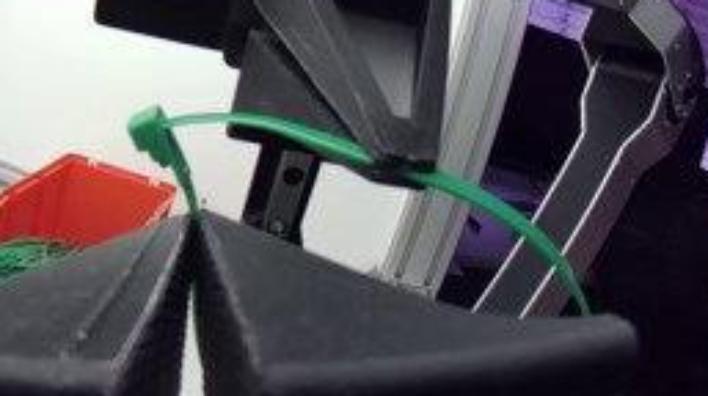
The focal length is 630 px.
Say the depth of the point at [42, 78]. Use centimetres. Depth: 78.8 cm.
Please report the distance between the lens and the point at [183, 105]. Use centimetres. Looks like 79.8 cm.
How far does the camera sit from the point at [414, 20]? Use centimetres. That's 14.6 cm.
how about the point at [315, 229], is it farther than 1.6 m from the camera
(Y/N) N
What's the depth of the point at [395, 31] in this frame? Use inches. Depth: 5.5 in.
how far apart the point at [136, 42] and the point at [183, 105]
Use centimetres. Looks like 10.7 cm.
